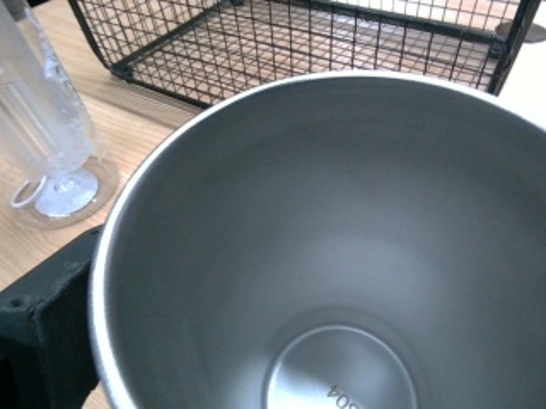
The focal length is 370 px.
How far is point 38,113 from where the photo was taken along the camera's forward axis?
7.88 inches

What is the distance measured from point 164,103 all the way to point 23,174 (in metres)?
0.135

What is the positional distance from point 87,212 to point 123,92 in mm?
143

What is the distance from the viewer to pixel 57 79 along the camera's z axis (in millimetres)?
203

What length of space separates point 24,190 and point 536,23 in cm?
46.4

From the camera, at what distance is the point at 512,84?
0.963 feet

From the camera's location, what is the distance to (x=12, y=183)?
0.217 m

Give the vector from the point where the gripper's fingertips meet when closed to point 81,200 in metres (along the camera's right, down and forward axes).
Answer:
(-0.135, -0.009, 0.126)

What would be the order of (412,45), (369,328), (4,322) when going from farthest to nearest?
(412,45), (369,328), (4,322)

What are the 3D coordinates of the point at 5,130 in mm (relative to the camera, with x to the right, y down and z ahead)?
(-135, -38, 197)

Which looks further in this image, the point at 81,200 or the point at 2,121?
the point at 81,200

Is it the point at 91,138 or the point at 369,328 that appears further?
the point at 91,138

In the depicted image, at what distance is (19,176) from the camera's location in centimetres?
21.5

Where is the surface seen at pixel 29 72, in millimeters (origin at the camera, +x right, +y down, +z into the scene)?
(-120, -65, 191)

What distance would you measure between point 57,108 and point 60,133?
14 millimetres

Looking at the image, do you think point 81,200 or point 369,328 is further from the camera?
point 81,200

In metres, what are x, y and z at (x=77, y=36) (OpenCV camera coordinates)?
(-0.217, -0.188, 0.427)

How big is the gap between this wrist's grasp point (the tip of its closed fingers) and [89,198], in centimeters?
18.4

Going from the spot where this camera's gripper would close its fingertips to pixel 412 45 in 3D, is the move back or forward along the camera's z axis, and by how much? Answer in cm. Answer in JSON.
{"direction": "forward", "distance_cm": 23.1}

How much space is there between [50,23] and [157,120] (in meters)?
0.275

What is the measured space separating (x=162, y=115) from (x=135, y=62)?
96 mm

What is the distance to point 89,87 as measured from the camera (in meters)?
0.352

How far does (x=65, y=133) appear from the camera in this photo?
214mm

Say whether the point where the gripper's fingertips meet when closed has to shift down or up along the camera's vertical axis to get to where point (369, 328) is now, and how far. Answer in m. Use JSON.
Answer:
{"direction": "down", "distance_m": 0.032}

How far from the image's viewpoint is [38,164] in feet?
0.701

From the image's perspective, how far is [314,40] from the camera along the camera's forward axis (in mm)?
367

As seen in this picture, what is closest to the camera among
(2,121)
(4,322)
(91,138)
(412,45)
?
(4,322)
